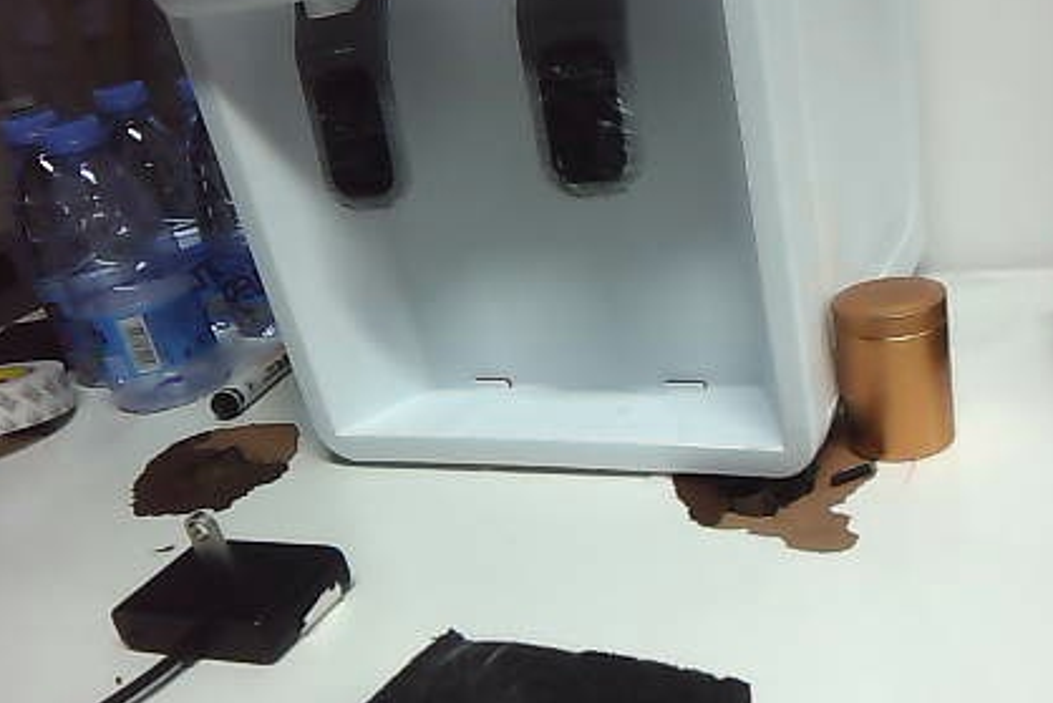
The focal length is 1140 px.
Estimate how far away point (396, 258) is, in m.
0.530
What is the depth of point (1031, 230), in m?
0.632
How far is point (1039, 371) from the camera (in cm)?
52.2
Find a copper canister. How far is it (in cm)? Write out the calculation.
Position in the image: (893, 369)
Endpoints: (887, 278), (898, 459)
Apparent size = sqrt((898 - 887)**2 + (459 - 278)**2) = 181 px
True size ~ 7.4 cm
Distance = focal length * true size / apparent size = 1140 * 7.4 / 181 = 46.6 cm
